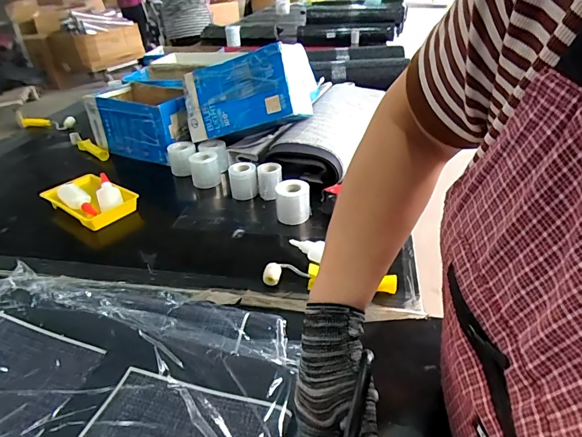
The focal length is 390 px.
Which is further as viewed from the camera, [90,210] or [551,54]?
[90,210]

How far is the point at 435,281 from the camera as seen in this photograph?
1634 millimetres

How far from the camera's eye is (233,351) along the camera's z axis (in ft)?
1.544

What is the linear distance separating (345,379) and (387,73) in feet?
3.891

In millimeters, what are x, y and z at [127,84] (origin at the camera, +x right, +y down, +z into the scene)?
(-430, -353, 1035)

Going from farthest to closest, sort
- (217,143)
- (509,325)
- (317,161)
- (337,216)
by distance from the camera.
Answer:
(217,143)
(317,161)
(337,216)
(509,325)

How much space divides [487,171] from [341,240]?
5.56 inches

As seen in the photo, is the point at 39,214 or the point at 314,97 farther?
the point at 314,97

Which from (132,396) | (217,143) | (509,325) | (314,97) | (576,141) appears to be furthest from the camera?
(314,97)

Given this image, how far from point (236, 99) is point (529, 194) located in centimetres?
72.1

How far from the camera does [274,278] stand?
607mm

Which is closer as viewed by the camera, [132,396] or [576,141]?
[576,141]

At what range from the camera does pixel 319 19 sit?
6.624 ft

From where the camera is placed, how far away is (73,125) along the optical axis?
117.0cm

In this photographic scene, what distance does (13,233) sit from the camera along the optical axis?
724 millimetres

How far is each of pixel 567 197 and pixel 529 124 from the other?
4.9 cm

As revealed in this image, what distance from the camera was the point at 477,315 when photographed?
10.14 inches

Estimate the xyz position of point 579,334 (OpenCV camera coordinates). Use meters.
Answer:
(0.140, 0.056, 0.191)

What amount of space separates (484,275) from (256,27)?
219.5 cm

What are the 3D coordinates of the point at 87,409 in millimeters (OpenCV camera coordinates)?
(-219, 205, 423)

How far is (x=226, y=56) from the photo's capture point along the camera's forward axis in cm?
135.7

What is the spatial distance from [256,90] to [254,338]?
1.784ft

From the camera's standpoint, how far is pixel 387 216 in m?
0.360
